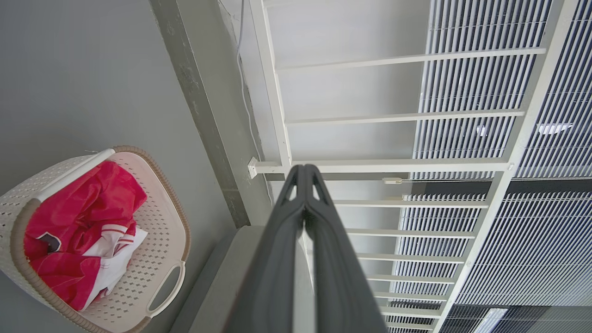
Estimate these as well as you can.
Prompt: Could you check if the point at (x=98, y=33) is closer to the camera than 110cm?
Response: yep

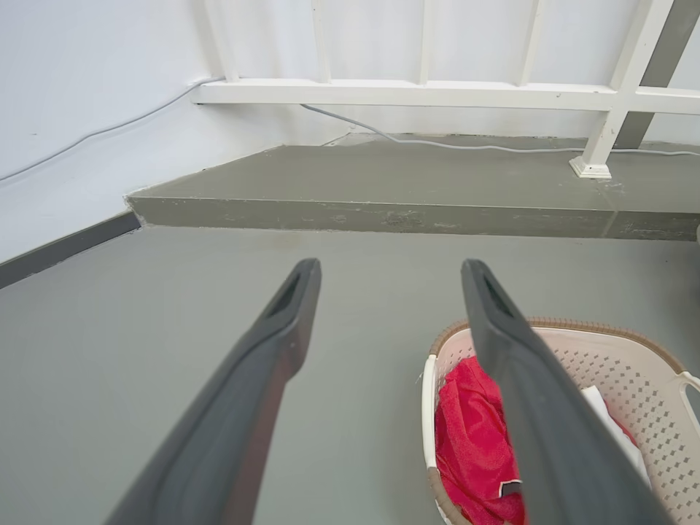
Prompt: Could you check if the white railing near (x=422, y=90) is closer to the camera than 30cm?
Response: nope

